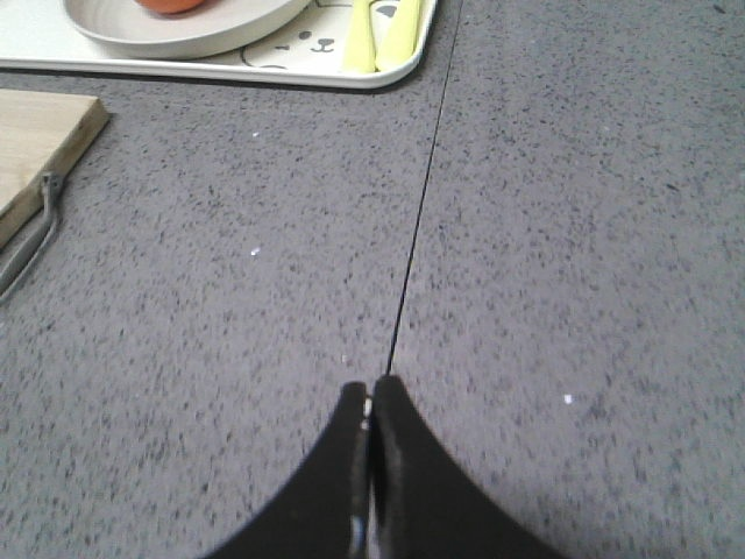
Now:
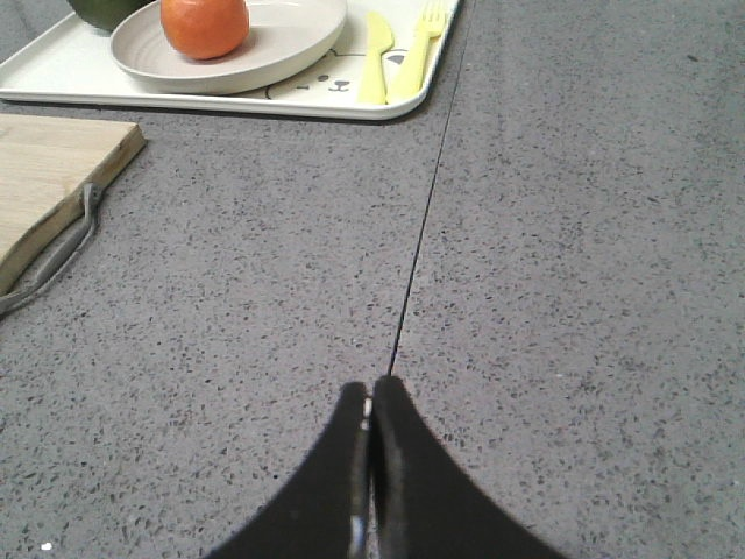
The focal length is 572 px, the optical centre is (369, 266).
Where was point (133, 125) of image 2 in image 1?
[93, 99]
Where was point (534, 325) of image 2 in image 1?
[541, 340]
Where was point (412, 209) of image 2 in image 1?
[406, 199]
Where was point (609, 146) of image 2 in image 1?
[624, 120]
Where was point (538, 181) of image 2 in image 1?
[545, 164]
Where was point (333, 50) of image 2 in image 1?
[315, 1]
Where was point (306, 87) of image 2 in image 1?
[286, 48]
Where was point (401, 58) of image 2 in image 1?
[392, 10]
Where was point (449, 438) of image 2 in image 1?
hidden
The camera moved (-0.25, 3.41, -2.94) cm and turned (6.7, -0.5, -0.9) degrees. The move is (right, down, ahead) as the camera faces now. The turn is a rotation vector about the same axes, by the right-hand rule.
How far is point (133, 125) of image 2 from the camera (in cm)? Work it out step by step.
Same point in image 1: (93, 99)
Lens distortion: small
Corrected for the turn = (93, 99) rotated by (-6.7, 0.5, 0.9) degrees = (108, 166)
Parallax in y = 166 − 125 = 41 px
Pixels from centre = 166 − 266 = -100 px
Depth = (focal length × move down − pixels from centre × move ahead) / parallax = (572 × 3.41 − (-100) × (-2.94)) / 41 = (1950.52 − 294) / 41 = 1656.52 / 41 = 40.4 cm
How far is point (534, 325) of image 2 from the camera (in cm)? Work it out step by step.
Same point in image 1: (541, 340)
Lens distortion: small
Corrected for the turn = (541, 340) rotated by (-6.7, 0.5, 0.9) degrees = (549, 413)
Parallax in y = 413 − 325 = 88 px
Pixels from centre = 413 − 266 = 147 px
Depth = (focal length × move down − pixels from centre × move ahead) / parallax = (572 × 3.41 − 147 × (-2.94)) / 88 = (1950.52 − (-432.18)) / 88 = 2382.7 / 88 = 27.1 cm
